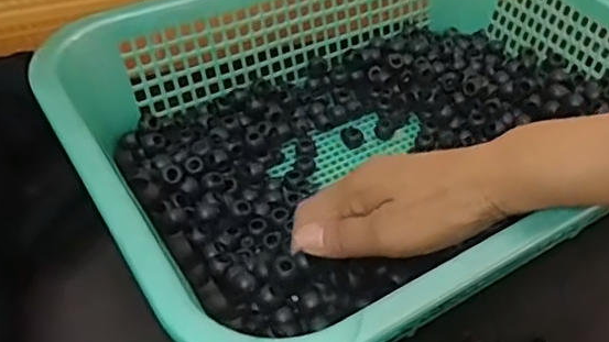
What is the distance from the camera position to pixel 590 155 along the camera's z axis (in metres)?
0.29

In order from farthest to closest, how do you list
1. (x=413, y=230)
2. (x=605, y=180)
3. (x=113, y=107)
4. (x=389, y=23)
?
(x=389, y=23)
(x=113, y=107)
(x=413, y=230)
(x=605, y=180)

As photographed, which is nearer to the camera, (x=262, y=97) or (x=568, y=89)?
(x=568, y=89)

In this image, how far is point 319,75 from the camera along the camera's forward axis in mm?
540

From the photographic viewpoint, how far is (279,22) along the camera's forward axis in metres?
0.51

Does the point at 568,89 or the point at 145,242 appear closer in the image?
the point at 145,242

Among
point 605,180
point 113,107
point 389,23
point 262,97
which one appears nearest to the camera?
point 605,180

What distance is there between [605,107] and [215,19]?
289mm

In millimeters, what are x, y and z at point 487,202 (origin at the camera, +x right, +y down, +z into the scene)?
(92, 16, 320)

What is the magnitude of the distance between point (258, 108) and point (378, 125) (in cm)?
9.2

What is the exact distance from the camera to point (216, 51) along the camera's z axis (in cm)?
49.5

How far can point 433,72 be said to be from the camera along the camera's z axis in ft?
1.71

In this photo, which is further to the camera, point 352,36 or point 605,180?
point 352,36

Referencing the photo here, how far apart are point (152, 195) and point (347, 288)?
0.455ft

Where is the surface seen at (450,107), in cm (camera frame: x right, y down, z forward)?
(11.4, -5.0, 50.0)

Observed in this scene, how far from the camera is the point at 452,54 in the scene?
1.758ft

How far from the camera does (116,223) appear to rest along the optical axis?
326mm

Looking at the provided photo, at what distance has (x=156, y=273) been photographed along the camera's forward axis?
11.96 inches

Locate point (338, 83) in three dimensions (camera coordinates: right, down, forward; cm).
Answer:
(2.8, -7.1, 53.0)

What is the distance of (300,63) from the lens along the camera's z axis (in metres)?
0.54

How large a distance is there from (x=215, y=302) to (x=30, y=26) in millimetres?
291

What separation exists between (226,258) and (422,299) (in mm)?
137

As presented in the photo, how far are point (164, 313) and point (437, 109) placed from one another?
0.951 ft
